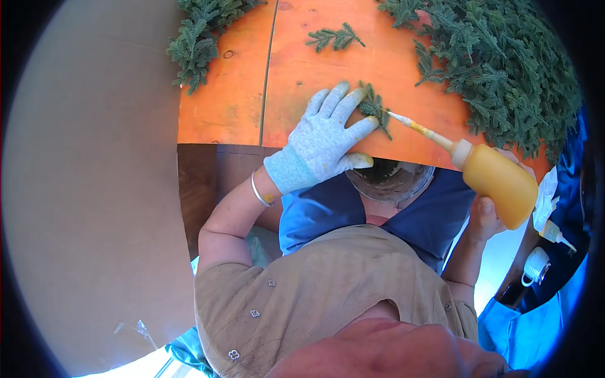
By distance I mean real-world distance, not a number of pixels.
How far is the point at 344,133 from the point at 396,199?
1.080ft

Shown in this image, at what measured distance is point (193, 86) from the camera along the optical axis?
0.956 feet

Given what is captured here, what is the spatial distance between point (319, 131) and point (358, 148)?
68 mm

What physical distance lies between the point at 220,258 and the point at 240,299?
7.9 cm

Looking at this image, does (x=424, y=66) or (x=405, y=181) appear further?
(x=405, y=181)

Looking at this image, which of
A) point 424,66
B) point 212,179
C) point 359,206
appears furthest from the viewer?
point 212,179

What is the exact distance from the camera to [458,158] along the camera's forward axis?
0.448ft

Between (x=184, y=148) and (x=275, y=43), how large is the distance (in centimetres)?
44.5

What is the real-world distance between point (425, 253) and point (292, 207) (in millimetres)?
348

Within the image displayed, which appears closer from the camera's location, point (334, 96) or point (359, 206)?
point (334, 96)

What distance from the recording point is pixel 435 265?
1.219 feet

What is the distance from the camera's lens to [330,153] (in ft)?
0.776

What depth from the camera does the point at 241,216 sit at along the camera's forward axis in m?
0.299

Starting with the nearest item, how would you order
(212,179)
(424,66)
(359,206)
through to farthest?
(424,66)
(359,206)
(212,179)

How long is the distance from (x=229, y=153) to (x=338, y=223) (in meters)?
0.636

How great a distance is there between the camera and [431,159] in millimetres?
251

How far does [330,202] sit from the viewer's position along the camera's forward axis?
44.8 centimetres

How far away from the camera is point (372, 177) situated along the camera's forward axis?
65.2 cm

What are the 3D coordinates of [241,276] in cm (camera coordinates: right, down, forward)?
(-7.7, 12.1, 23.0)

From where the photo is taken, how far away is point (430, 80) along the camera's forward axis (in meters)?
0.212

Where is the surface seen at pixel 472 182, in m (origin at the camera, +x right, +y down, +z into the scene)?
(0.159, -0.002, 0.127)

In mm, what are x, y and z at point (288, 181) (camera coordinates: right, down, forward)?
(-14, -5, 255)
